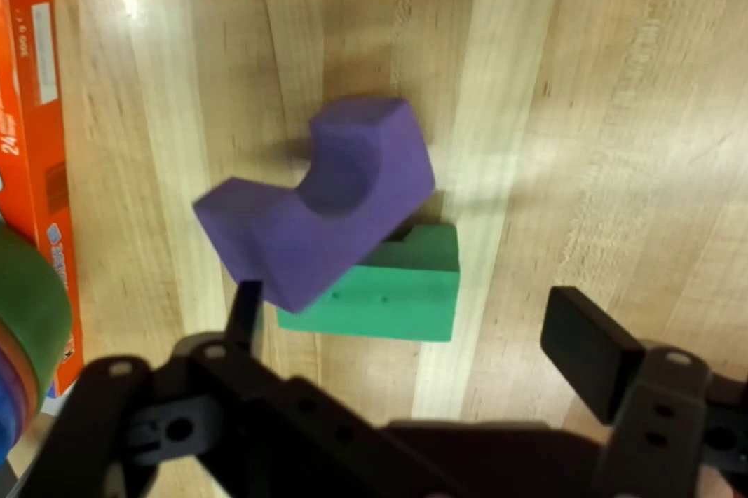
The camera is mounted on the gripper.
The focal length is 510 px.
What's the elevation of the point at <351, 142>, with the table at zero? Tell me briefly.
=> It's 3.5 cm up.
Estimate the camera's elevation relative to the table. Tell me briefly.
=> The camera is at 20.4 cm.
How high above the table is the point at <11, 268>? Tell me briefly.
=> It's 5.0 cm up.
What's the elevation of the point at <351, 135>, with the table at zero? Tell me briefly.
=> Its height is 3.5 cm.
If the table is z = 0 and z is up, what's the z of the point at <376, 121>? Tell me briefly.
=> Its height is 3.6 cm.
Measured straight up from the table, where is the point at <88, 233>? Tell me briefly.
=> It's 0.0 cm up.
